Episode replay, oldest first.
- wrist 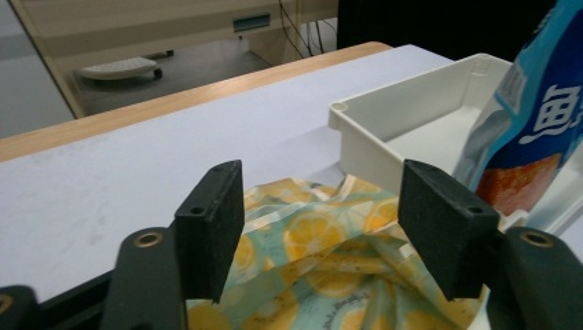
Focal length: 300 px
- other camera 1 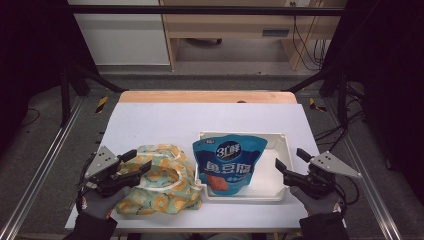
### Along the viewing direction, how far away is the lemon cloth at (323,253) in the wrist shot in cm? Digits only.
20.4

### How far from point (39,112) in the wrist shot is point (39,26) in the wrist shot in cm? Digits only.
32.5

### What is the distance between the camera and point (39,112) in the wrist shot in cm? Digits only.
119.0

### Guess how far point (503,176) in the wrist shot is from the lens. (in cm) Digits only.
21.6

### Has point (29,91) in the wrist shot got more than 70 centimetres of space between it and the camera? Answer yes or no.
yes

